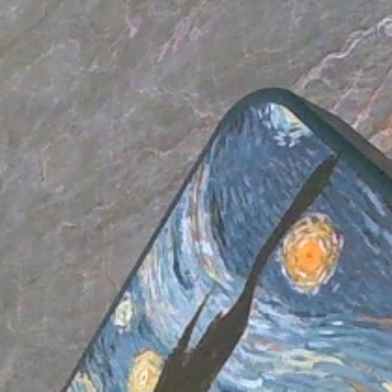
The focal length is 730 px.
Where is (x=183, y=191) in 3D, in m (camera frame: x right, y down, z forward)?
(-0.002, -0.001, 0.147)

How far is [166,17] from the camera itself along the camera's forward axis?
13.01 inches

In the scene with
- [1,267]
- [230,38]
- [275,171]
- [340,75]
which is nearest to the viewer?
[275,171]

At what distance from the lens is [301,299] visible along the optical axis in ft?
0.37

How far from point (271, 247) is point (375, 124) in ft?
0.35

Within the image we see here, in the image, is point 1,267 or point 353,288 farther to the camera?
point 1,267

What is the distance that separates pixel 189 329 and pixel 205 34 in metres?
0.19

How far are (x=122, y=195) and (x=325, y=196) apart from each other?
209mm

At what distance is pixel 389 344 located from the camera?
0.10 m

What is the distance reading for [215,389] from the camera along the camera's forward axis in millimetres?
124

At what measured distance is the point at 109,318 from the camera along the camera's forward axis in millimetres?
157

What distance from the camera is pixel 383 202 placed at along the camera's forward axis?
0.11 m

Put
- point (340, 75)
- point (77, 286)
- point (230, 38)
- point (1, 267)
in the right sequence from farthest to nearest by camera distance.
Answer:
point (1, 267) > point (77, 286) > point (230, 38) > point (340, 75)

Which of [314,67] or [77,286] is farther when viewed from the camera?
[77,286]

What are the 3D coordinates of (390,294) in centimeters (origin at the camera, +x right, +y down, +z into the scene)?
(2.7, 1.4, 9.9)

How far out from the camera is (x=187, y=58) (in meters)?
0.31

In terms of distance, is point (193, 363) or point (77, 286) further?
point (77, 286)

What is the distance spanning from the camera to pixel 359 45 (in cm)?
23.0

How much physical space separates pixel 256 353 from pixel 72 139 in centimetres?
26.7

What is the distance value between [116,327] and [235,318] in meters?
0.04

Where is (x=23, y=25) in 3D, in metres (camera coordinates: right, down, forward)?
(-0.098, -0.098, 0.461)

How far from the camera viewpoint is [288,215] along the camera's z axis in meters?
0.12

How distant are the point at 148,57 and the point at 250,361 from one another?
0.23 m
